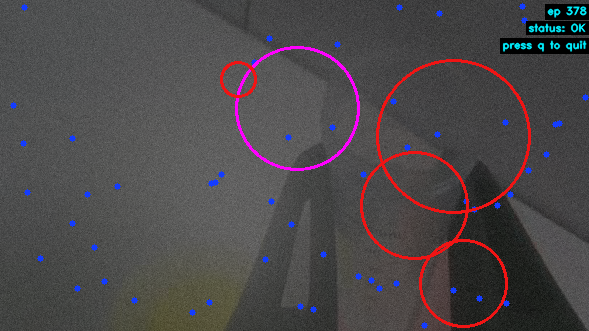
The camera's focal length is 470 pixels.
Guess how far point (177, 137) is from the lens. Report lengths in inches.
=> 14.3 inches
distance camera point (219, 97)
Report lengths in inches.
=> 14.9 inches
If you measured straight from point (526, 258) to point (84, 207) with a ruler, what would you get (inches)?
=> 12.4 inches
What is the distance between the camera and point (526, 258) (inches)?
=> 3.2 inches
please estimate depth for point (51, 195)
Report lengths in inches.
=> 13.2 inches
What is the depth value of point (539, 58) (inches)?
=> 10.3 inches
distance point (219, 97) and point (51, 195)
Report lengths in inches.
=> 5.3 inches
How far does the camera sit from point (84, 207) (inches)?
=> 13.2 inches
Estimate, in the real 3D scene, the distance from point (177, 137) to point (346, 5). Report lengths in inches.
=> 6.1 inches
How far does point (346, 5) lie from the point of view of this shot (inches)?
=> 12.3 inches
